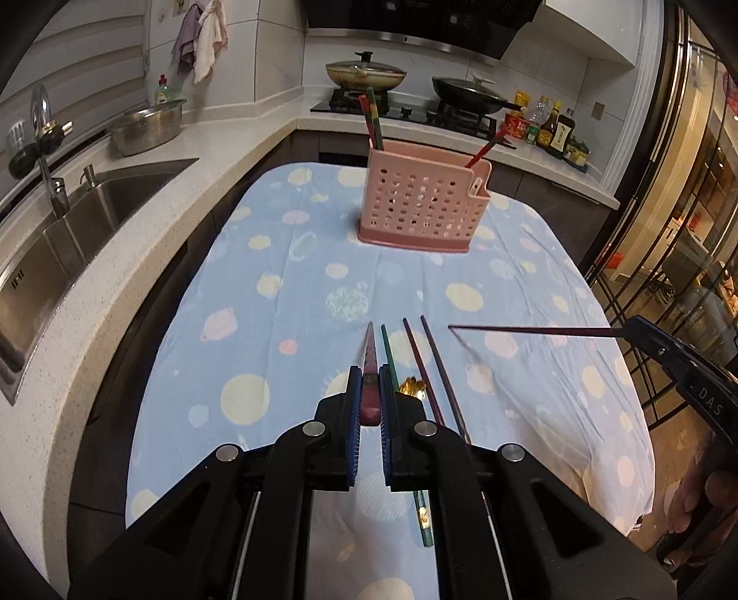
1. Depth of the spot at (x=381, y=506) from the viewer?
It's 19.1 cm away.
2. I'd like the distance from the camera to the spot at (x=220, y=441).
It's about 20.6 cm away.
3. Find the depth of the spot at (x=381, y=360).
Close to 29.0 cm.
